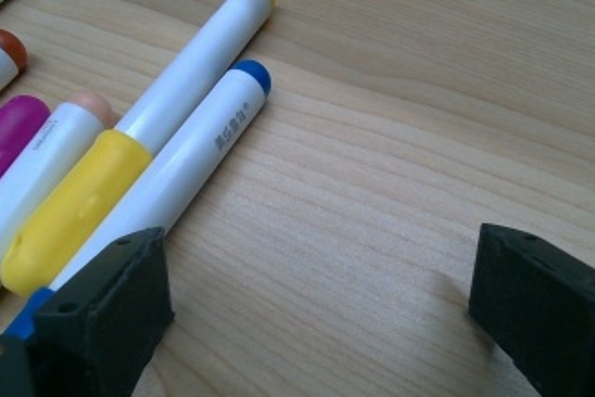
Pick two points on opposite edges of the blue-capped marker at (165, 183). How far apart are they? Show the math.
Actual size ~ 1.4 cm
Endpoints: (147, 169), (188, 203)
Size in the image = sqrt((188 - 147)**2 + (203 - 169)**2) = 53 px
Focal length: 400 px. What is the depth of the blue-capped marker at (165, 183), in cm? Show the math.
Distance from the camera = focal length * actual size / size in the image = 400 * 1.4 / 53 = 10.6 cm
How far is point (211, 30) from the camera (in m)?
0.135
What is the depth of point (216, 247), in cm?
11.0
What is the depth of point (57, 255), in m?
0.096
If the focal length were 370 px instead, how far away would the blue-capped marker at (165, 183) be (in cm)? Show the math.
Distance from the camera = focal length * actual size / size in the image = 370 * 1.4 / 53 = 9.8 cm
